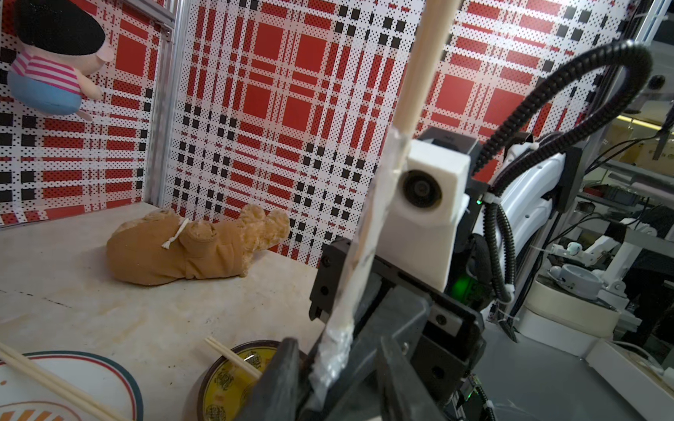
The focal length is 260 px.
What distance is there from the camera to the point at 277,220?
1.808 feet

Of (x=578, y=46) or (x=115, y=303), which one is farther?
(x=578, y=46)

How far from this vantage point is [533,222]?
36.9 centimetres

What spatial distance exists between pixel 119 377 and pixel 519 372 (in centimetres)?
65.3

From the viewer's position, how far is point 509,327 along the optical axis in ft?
2.092

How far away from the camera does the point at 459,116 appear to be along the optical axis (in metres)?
0.614

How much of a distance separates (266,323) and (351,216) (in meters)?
0.357

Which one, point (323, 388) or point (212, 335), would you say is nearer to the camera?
point (323, 388)

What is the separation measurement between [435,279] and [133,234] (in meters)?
0.449

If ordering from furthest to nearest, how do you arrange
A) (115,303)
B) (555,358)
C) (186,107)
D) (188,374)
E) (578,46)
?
(186,107) → (555,358) → (578,46) → (115,303) → (188,374)

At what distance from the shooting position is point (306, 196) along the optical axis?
717 mm

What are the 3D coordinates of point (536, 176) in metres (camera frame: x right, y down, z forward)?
(0.252, -0.041, 0.326)

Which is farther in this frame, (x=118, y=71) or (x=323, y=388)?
(x=118, y=71)

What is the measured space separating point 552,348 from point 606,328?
0.124 meters

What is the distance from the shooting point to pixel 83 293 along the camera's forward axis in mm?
373

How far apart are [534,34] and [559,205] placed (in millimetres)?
423

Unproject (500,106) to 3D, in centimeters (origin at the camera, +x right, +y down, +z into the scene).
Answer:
(38.1, -22.8, 59.6)

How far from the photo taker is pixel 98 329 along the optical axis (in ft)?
1.083

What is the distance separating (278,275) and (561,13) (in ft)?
2.665

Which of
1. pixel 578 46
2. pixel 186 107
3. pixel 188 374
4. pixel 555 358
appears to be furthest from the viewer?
pixel 186 107

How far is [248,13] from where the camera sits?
2.105 ft

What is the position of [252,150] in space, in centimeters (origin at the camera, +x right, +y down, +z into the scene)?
(-23.5, -15.7, 71.3)

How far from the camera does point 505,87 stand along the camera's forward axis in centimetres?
58.8
